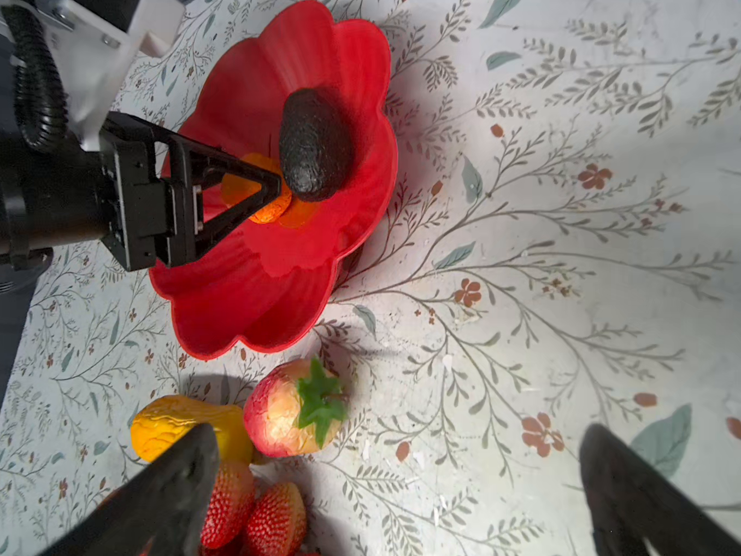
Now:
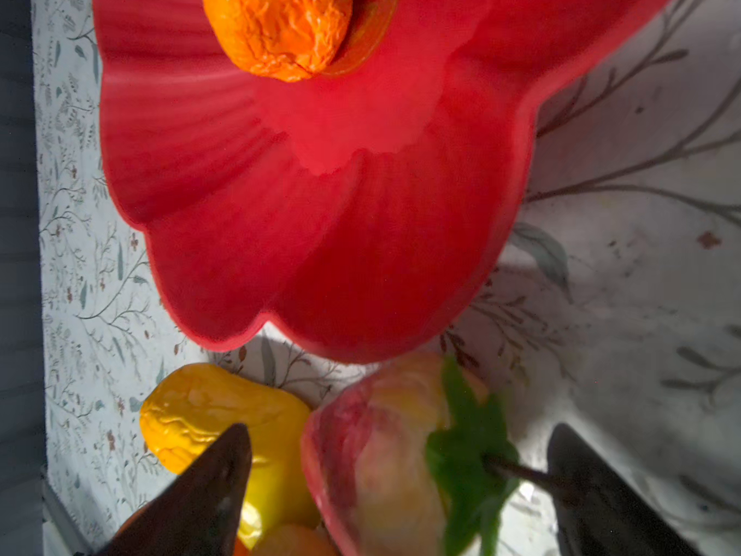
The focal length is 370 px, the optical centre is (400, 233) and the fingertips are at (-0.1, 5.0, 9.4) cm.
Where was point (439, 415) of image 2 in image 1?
[305, 376]
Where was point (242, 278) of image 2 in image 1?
[225, 323]
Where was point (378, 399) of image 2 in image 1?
[282, 370]
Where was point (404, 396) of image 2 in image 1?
[293, 368]
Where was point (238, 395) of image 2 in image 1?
[204, 407]
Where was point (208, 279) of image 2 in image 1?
[204, 326]
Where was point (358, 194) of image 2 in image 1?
[292, 286]
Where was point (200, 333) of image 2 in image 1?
[198, 352]
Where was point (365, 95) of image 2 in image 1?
[302, 241]
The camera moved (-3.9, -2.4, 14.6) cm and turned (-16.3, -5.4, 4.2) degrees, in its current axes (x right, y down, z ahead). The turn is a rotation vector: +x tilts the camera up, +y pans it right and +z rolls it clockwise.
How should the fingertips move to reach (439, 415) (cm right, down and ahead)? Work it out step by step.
Same point in image 1: (305, 376)
Lens distortion: small
With the camera's turn undone = (305, 376) rotated by (16.3, 5.4, -4.2) degrees = (353, 268)
Shift in y = 268 - 415 = -147 px
Pixels from centre = 268 - 233 = 35 px
Depth = (focal length * move down - pixels from centre * move ahead) / shift = (370 * (-2.4) - 35 * 14.6) / (-147) = (-888 - 511) / (-147) = -1399 / (-147) = 9.5 cm
Right of the camera: about 1.0 cm
Down from the camera: about 4.4 cm
Offset = (right, down, depth) - fingertips = (1.0, 4.4, 9.5) - (-0.1, 5.0, 9.4) = (1.1, -0.6, 0.1) cm
Is that point where the fingertips would close? yes
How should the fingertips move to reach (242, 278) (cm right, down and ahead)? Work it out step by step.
Same point in image 1: (225, 323)
Lens distortion: small, but non-square pixels can throw off triangulation
Depth by eye: about 14.4 cm
Right of the camera: about -6.1 cm
Down from the camera: about 1.6 cm
Offset = (right, down, depth) - fingertips = (-6.1, 1.6, 14.4) - (-0.1, 5.0, 9.4) = (-6.0, -3.4, 5.0) cm
Is that point where the fingertips would close? no
